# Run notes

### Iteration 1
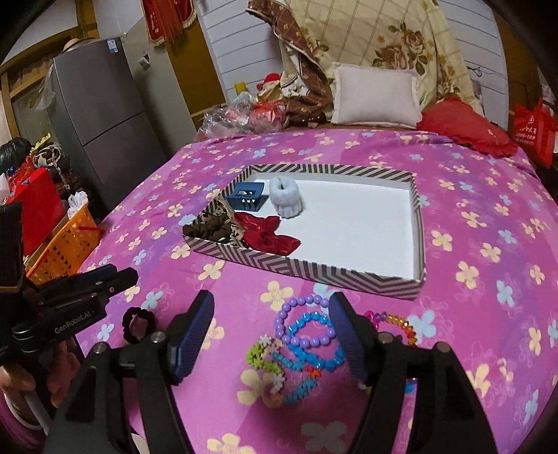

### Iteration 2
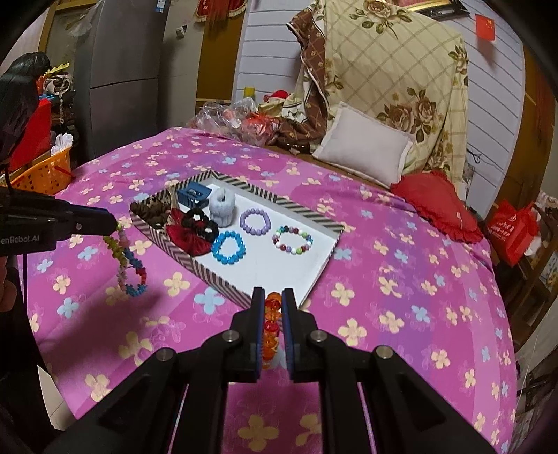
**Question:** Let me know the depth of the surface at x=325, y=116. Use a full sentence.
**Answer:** The camera sees the surface at x=325, y=116 at a depth of 90.8 cm.

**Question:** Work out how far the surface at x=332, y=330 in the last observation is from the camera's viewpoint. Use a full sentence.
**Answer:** Seen from the camera, the surface at x=332, y=330 in the last observation lies at a depth of 25.0 cm.

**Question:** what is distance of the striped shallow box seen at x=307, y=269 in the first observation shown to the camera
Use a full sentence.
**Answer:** The striped shallow box seen at x=307, y=269 in the first observation shown has a depth from the camera of 22.7 cm.

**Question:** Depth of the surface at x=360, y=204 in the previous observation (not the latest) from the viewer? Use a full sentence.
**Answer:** Relative to the camera, the surface at x=360, y=204 in the previous observation (not the latest) sits at a depth of 31.7 cm.

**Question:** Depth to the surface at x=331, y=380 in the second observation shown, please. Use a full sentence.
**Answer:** The distance between the lens and the surface at x=331, y=380 in the second observation shown is 5.5 cm.

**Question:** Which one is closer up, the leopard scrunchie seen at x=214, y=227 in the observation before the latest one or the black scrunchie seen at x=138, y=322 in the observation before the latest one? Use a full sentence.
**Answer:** In the depth comparison of the leopard scrunchie seen at x=214, y=227 in the observation before the latest one and the black scrunchie seen at x=138, y=322 in the observation before the latest one, the closer one is the black scrunchie.

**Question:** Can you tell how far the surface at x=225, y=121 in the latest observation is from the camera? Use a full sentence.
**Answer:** The depth of the surface at x=225, y=121 in the latest observation is 97.1 cm.

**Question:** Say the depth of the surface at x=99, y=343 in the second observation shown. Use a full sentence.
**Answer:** Seen from the camera, the surface at x=99, y=343 in the second observation shown lies at a depth of 17.5 cm.

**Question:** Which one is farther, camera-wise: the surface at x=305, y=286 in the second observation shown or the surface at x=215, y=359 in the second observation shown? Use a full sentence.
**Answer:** Comparing how far the surface at x=305, y=286 in the second observation shown and the surface at x=215, y=359 in the second observation shown are from the camera, the farther is the surface at x=305, y=286 in the second observation shown.

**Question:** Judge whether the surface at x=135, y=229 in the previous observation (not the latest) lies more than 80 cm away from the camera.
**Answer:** nope

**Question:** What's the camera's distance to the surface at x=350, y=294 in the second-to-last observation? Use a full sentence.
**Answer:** Seen from the camera, the surface at x=350, y=294 in the second-to-last observation lies at a depth of 21.7 cm.

